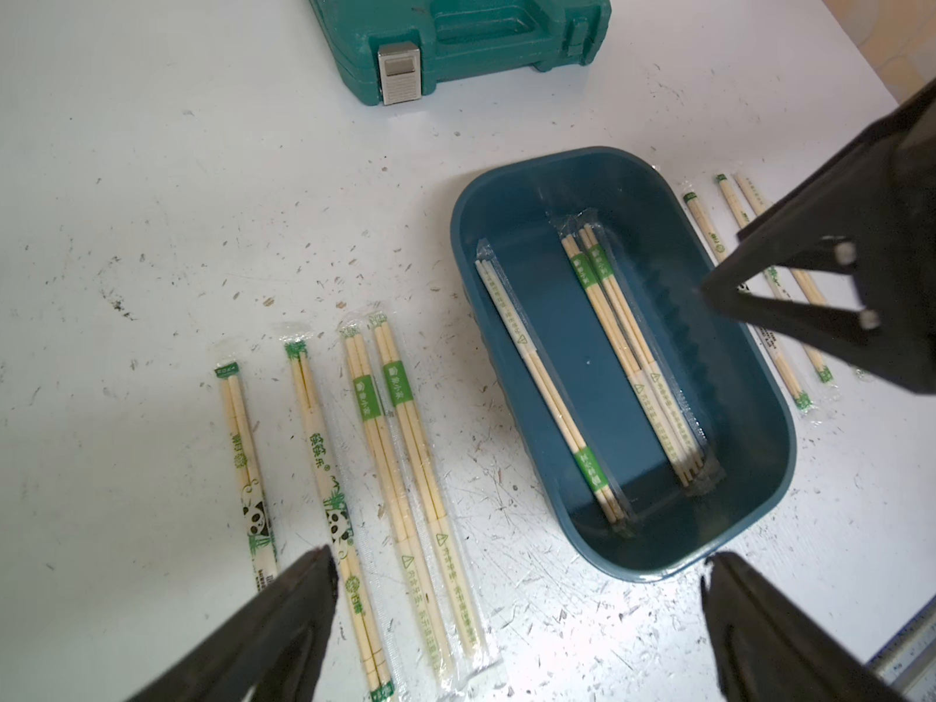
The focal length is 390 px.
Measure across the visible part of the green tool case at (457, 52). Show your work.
Real size ≈ 23.3 cm
Endpoints: (332, 52), (596, 52)
Apparent size = 596 - 332 = 264 px
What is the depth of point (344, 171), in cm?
30.3
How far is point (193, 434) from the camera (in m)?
0.232
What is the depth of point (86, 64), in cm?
28.6
